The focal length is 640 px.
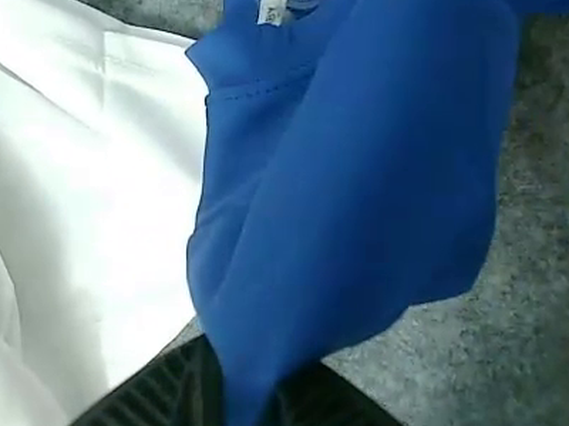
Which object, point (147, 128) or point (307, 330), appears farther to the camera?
point (147, 128)

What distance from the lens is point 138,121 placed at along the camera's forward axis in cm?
22.5

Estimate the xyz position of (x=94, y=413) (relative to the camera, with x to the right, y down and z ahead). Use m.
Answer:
(-0.031, 0.033, 0.103)

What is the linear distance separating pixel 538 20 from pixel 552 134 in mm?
39

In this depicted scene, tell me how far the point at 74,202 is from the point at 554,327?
0.178 meters

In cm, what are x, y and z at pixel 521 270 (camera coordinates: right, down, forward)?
(8.4, 2.0, 22.9)

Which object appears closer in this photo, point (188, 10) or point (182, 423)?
point (182, 423)

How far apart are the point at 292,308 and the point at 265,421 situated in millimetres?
22

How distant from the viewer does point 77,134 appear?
0.227 meters

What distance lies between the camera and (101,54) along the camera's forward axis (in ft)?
0.731

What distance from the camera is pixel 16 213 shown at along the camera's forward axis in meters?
0.237

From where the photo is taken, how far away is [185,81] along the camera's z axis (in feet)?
0.752

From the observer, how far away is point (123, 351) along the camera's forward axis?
0.822 ft

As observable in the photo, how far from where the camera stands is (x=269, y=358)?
0.120m

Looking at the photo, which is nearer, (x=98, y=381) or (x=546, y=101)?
(x=546, y=101)

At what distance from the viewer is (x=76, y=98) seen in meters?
0.222

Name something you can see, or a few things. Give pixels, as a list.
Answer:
- blue shirt (386, 154)

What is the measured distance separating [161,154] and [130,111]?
0.059ft
